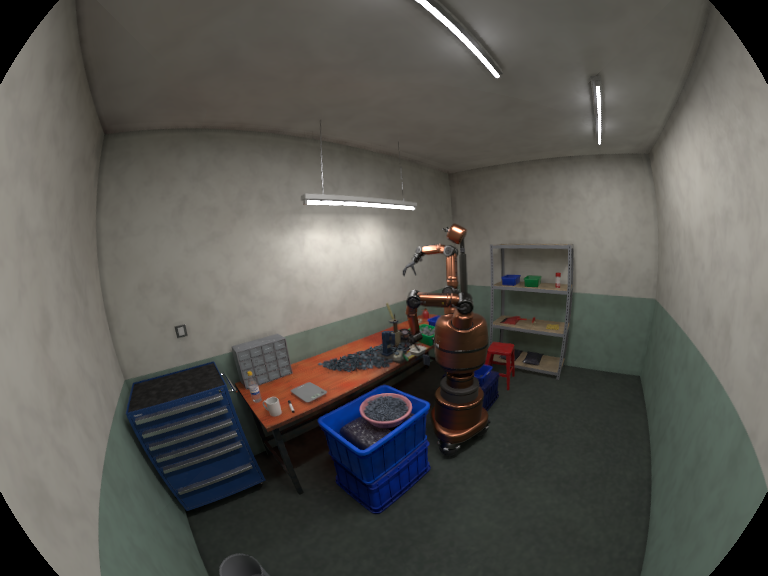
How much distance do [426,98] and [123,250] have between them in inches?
90.22

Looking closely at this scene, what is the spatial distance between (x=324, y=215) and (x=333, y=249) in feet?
1.05

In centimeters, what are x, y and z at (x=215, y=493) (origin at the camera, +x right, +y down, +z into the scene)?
(-114.0, 139.0, 111.7)

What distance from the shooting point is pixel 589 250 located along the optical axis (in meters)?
2.44

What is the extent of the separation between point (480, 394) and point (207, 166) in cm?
267.3

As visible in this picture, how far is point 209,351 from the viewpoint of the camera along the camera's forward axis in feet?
5.16

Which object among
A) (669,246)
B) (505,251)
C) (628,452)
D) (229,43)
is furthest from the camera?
(505,251)

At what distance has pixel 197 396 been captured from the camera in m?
1.13

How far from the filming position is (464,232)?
1647mm

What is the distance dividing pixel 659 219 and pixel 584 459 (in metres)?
2.58

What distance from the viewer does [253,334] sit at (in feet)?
6.00

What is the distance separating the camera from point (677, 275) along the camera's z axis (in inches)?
48.53

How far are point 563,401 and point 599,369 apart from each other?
97.8cm

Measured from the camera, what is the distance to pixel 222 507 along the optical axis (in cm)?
115.5

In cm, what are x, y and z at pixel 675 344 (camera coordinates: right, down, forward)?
(242.0, 46.9, 115.1)

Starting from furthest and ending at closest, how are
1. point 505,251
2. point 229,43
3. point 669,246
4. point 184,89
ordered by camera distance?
point 505,251 > point 669,246 > point 184,89 > point 229,43

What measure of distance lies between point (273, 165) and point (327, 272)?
1.04m

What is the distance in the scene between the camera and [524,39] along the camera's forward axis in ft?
2.41

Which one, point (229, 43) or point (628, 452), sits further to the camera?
point (628, 452)

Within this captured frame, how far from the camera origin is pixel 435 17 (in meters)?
0.66

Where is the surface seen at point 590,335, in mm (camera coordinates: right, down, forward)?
(2608, 600, 2552)

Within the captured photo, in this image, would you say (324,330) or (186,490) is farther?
(324,330)

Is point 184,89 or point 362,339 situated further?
point 362,339
